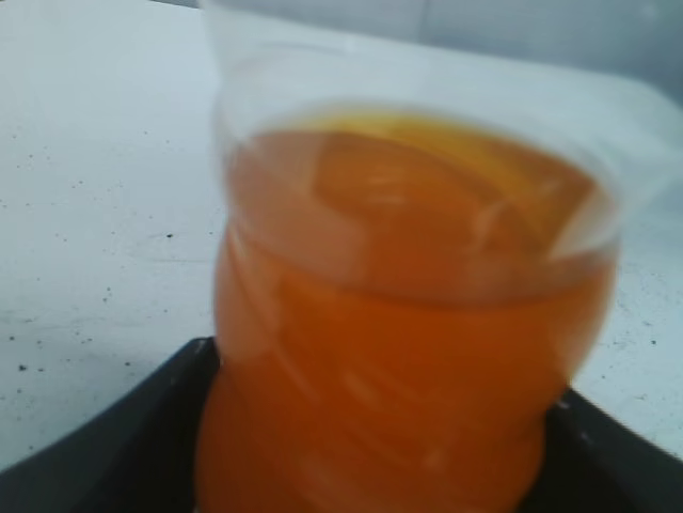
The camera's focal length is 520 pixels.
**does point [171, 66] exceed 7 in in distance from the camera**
Yes

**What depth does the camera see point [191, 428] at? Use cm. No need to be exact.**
About 10 cm.

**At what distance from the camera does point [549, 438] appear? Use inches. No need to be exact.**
Its depth is about 3 in.

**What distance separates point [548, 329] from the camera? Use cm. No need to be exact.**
Depth: 17 cm.

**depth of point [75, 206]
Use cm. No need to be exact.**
19 cm or so.

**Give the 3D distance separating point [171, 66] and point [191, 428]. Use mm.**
Estimated: 291 mm.

